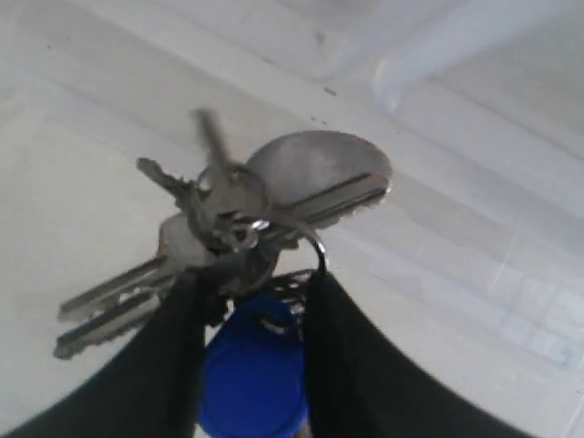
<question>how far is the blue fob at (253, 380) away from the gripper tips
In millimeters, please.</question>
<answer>roughly 19 mm</answer>
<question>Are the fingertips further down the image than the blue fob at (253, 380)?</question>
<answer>no</answer>
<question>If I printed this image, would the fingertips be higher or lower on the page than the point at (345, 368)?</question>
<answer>higher</answer>
